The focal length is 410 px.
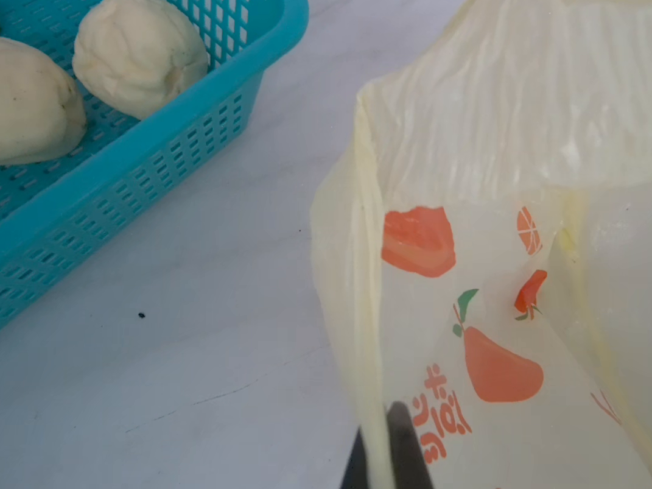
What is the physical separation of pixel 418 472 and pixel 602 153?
6.2 centimetres

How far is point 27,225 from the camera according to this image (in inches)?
6.48

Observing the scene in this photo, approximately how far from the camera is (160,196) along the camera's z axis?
267 mm

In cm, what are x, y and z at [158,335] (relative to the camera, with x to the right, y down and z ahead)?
(-9.1, 4.6, 25.5)

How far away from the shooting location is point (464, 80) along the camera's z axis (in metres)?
0.067

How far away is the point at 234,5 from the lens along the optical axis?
0.238m

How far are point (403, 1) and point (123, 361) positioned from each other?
329 mm

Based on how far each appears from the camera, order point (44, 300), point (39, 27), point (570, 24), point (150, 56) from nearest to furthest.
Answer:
point (570, 24) < point (150, 56) < point (44, 300) < point (39, 27)

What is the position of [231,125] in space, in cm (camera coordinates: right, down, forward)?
(-5.6, -7.0, 25.8)

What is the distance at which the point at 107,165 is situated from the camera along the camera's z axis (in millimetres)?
172

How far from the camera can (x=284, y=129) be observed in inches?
11.73

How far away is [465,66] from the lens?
0.066m

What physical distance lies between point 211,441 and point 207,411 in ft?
0.047

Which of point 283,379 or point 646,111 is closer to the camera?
point 646,111

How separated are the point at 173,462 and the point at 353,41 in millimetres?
292

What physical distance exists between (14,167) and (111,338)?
0.117 metres

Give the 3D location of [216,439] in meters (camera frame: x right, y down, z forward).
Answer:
(-0.055, 0.095, 0.242)

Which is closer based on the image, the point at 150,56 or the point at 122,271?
the point at 150,56

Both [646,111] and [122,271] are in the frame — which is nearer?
[646,111]

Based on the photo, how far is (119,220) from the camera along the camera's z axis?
0.247 metres

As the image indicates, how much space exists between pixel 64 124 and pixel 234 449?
0.626 ft

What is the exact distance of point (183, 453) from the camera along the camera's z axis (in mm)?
240

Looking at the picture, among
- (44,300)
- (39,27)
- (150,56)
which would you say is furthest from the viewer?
(39,27)
